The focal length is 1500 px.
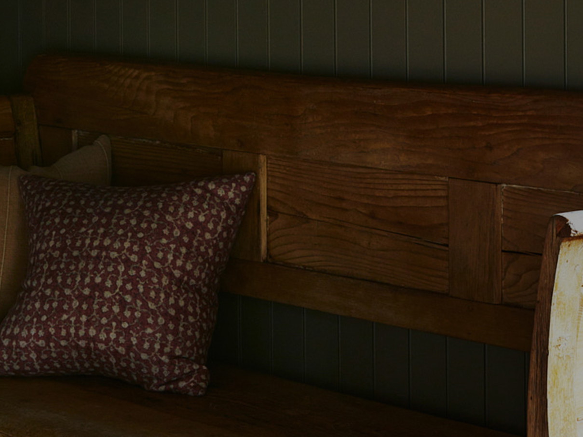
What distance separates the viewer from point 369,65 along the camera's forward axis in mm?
2833

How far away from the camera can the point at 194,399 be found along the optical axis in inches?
109

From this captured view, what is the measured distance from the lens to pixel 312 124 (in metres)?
2.80

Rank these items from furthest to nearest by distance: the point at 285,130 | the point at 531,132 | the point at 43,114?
the point at 43,114
the point at 285,130
the point at 531,132

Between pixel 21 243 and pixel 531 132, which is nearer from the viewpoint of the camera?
pixel 531 132

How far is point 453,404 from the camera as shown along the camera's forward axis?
2.73 metres

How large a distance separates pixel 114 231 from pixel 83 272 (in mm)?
92

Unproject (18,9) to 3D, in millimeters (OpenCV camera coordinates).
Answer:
(-642, -499, 3655)

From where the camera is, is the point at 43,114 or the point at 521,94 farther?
the point at 43,114

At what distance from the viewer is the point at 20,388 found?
9.35ft

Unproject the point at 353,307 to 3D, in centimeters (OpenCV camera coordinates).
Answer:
(11, 16, 275)

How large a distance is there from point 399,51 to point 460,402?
651mm

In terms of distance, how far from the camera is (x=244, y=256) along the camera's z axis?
2.96 metres

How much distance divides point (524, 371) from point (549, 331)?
32.3 inches

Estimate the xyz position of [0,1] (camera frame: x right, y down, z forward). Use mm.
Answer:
(-691, -522, 3695)

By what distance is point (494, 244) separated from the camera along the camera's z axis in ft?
8.16

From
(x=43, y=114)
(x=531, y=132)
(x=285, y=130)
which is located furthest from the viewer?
(x=43, y=114)

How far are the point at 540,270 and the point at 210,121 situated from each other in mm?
990

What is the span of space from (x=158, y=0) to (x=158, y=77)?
0.23 metres

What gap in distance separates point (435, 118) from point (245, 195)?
0.44 m

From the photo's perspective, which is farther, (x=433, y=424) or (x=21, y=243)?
(x=21, y=243)

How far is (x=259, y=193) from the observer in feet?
9.57

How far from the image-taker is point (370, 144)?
2.70m
